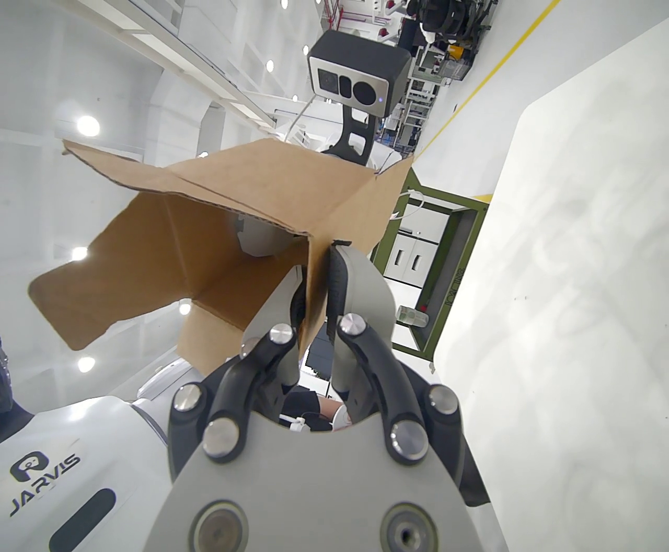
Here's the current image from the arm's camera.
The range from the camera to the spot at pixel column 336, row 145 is 253 mm.
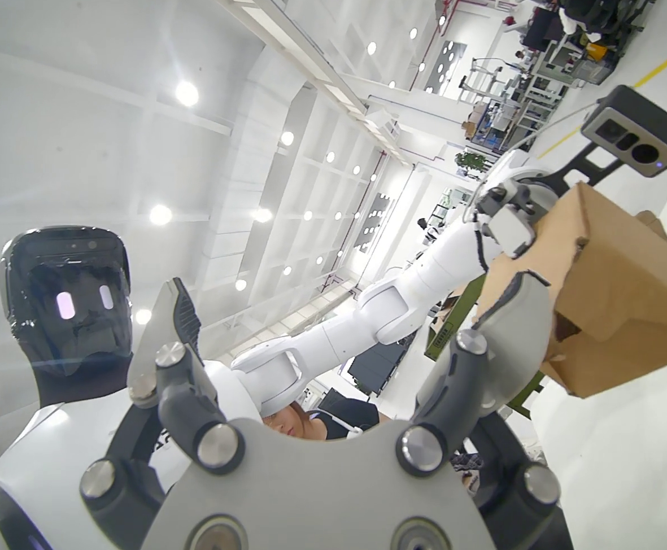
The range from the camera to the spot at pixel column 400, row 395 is 4067 mm.
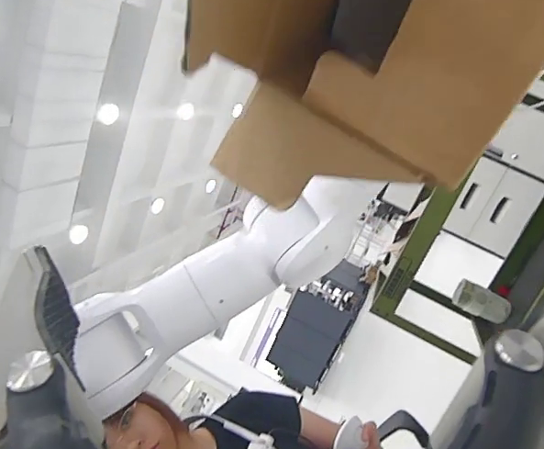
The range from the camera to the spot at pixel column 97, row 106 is 4739 mm.
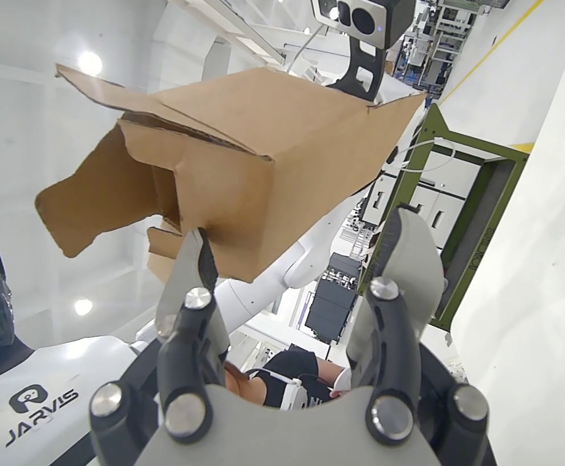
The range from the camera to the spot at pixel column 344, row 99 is 149 mm.
